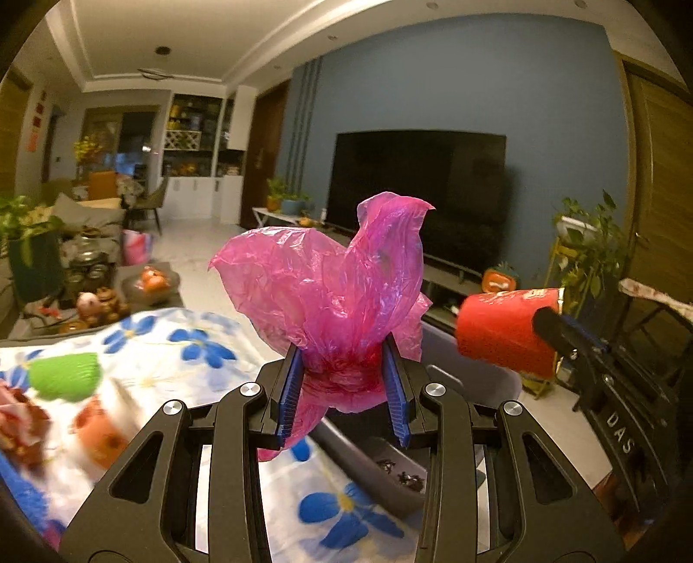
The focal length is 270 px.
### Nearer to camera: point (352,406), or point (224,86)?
Point (352,406).

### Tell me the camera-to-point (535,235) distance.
Roughly 121cm.

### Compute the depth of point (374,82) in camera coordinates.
Roughly 185cm.

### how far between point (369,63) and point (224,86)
Roughly 327cm.

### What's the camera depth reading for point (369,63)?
Roughly 184cm.

